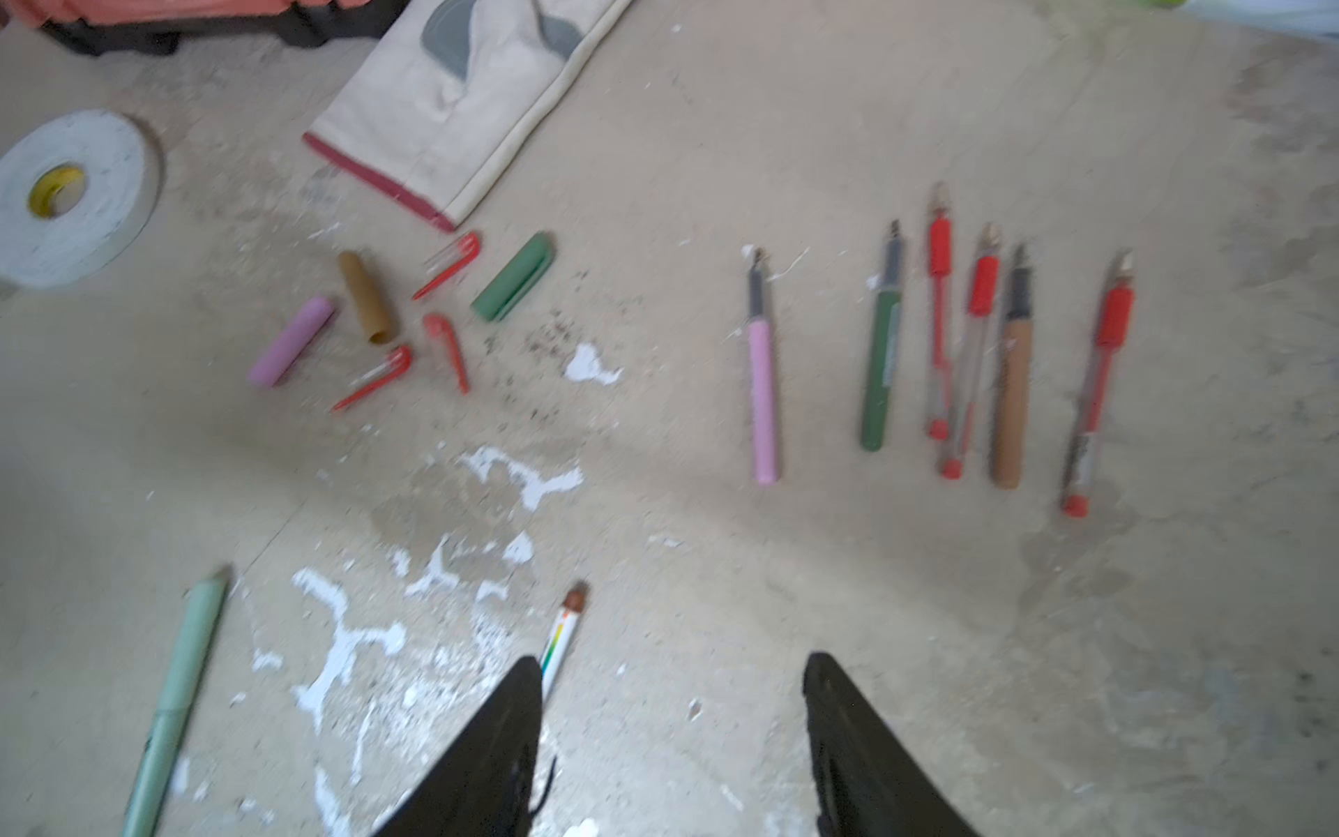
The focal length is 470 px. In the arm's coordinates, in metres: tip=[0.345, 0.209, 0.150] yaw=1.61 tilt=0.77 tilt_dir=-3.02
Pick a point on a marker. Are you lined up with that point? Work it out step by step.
Marker: pixel (890, 286)
Where the gripper would land if it went straight down: (692, 622)
Error right in the image: about 0.107 m
Error up in the image: about 0.156 m
Image right, in the arm's axes = (cos(yaw), sin(yaw)) = (cos(1.61), sin(1.61)) = (-0.039, 0.999)
Image up, in the arm's axes = (-sin(yaw), cos(yaw)) = (-0.999, -0.039)
Move = error right * image right + error up * image up = 0.107 * (-0.039, 0.999) + 0.156 * (-0.999, -0.039) = (-0.160, 0.101) m
New position = tip + move = (0.345, 0.209) + (-0.160, 0.101) = (0.185, 0.310) m
Length of the move = sqrt((-0.160)^2 + 0.101^2) = 0.189 m
Lined up (within 0.02 m)? 0.189 >= 0.02, so no
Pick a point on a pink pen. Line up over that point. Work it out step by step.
Pink pen: pixel (760, 329)
Where the gripper would land if it went straight down: (692, 622)
Error right in the image: about 0.038 m
Error up in the image: about 0.136 m
Image right, in the arm's axes = (cos(yaw), sin(yaw)) = (cos(1.61), sin(1.61)) = (-0.039, 0.999)
Image up, in the arm's axes = (-sin(yaw), cos(yaw)) = (-0.999, -0.039)
Move = error right * image right + error up * image up = 0.038 * (-0.039, 0.999) + 0.136 * (-0.999, -0.039) = (-0.137, 0.033) m
New position = tip + move = (0.345, 0.209) + (-0.137, 0.033) = (0.208, 0.242) m
Length of the move = sqrt((-0.137)^2 + 0.033^2) = 0.141 m
Lined up before moving (within 0.02 m)? 0.141 >= 0.02, so no
